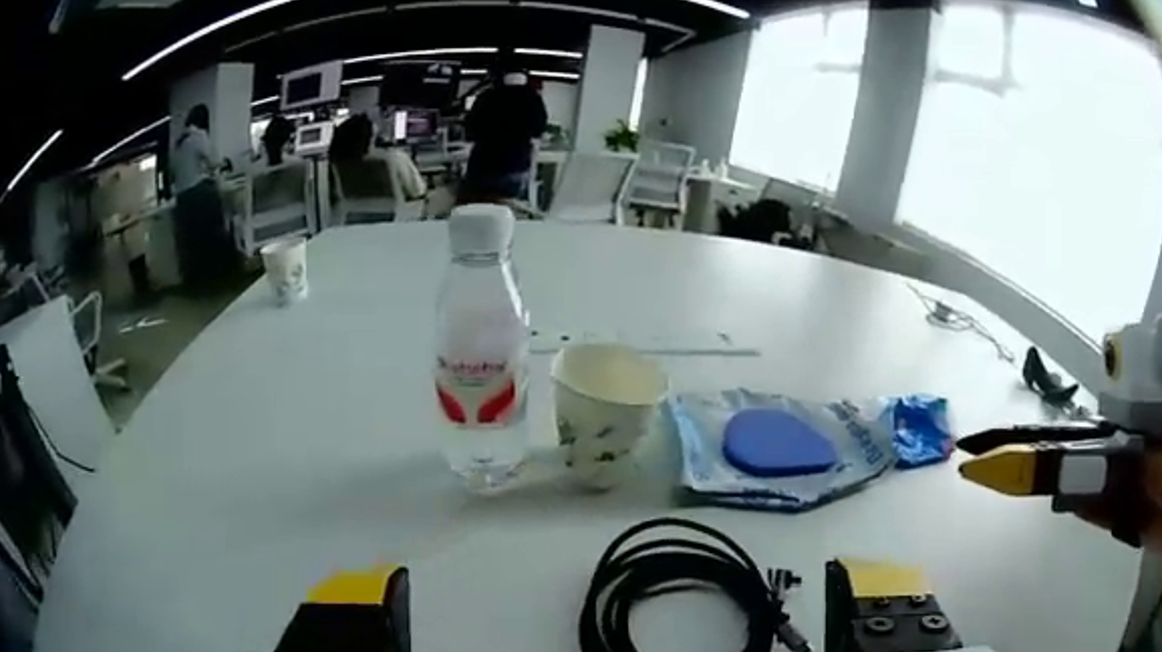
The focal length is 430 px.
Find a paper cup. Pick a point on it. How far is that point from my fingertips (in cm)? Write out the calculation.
Where the fingertips would meet: at (597, 553), depth: about 12.4 cm
Paper cup: at (611, 387), depth: about 28.5 cm
Ahead = object depth - fingertip depth = 28.5 - 12.4 = 16.1 cm
Right of the fingertips: about 0.6 cm
Down from the fingertips: about -5.2 cm
Distance = sqrt(ahead^2 + right^2 + down^2) = sqrt(16.1^2 + 0.6^2 + (-5.2)^2) = 16.9 cm
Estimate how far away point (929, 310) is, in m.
0.897
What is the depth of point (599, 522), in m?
0.265
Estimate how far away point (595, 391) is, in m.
0.285
